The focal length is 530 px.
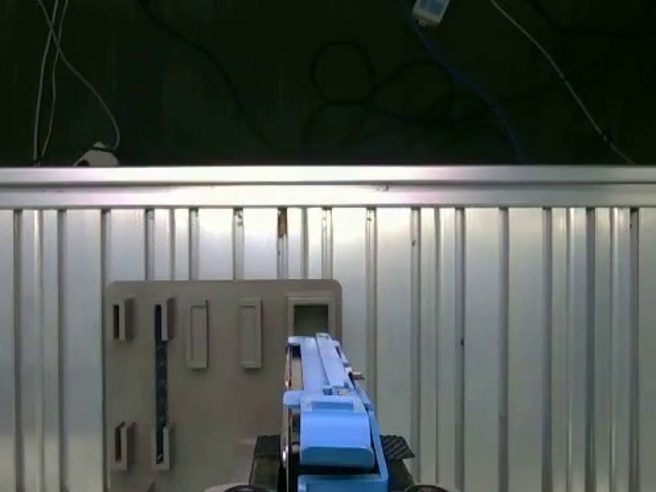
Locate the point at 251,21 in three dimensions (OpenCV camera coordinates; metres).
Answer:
(-0.189, -0.556, 1.301)

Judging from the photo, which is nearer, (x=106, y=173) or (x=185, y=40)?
(x=106, y=173)

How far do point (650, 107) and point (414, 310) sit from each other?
1218mm

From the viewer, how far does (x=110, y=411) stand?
0.450 metres

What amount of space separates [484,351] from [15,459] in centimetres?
43.5

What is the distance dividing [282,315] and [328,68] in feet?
3.241

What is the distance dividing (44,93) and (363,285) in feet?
3.859

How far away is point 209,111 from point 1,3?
60.1 cm

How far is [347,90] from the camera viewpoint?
1312 millimetres

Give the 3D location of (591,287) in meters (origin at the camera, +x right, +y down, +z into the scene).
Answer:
(0.237, 0.038, 0.487)

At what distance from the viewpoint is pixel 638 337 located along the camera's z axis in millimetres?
488

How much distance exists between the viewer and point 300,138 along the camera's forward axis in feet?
4.290

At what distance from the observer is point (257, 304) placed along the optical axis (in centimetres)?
45.0

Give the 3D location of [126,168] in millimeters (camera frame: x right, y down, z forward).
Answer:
(-181, -70, 462)

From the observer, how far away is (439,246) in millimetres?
480

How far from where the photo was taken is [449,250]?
1.574 feet

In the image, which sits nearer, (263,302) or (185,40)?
(263,302)

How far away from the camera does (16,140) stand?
4.189 feet

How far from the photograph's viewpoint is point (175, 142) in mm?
1293

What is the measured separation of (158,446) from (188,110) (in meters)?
1.025

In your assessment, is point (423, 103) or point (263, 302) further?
point (423, 103)
